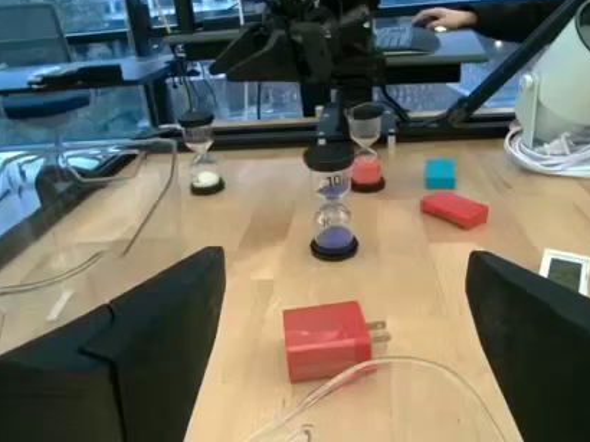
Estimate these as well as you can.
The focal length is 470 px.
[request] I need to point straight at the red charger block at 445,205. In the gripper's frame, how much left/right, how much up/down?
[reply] Right 5.6in and down 5.1in.
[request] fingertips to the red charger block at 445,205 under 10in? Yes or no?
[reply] No.
